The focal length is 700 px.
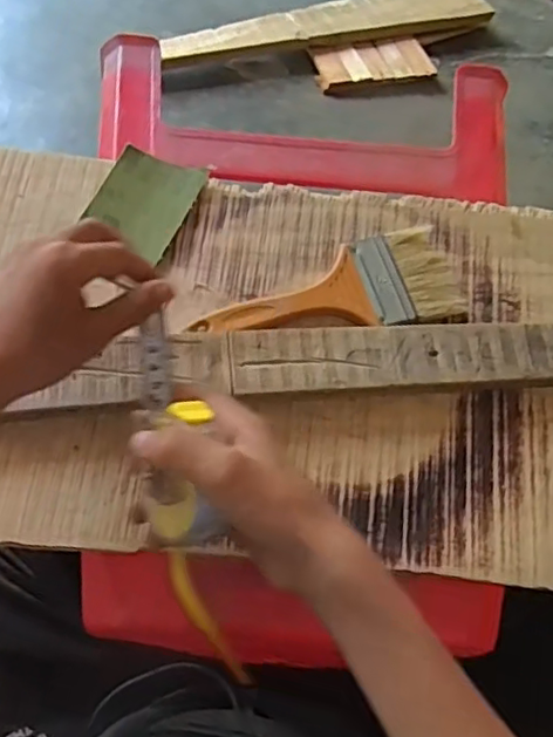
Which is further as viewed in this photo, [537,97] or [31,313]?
[537,97]

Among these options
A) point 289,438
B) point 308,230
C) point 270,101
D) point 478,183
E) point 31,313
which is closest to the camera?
point 31,313

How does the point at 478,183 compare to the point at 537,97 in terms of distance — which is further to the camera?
the point at 537,97

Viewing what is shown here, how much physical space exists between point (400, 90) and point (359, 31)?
0.406ft

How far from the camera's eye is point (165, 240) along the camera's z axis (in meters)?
0.488

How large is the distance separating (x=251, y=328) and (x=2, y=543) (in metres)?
0.200

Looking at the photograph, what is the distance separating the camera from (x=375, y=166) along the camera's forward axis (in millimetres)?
549

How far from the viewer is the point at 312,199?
514 millimetres

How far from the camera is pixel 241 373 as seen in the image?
440 mm

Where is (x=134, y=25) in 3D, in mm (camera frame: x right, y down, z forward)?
(-244, -589, 1187)

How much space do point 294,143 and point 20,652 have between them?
0.421 meters

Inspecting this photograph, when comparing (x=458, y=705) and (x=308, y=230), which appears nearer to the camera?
(x=458, y=705)

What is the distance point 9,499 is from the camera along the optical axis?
42.0cm

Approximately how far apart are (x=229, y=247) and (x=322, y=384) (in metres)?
0.125

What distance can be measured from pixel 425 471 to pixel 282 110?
81.5 centimetres

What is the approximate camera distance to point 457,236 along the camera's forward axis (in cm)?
51.6

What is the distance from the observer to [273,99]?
1117 mm

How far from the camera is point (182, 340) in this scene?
445 millimetres

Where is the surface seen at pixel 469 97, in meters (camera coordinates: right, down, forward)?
(0.163, -0.230, 0.600)

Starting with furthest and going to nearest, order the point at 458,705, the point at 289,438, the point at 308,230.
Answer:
the point at 308,230, the point at 289,438, the point at 458,705

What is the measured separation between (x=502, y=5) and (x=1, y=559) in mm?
1294

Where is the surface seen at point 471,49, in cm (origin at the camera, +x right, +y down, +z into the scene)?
(33.8, -55.3, 122.5)

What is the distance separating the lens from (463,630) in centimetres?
43.5
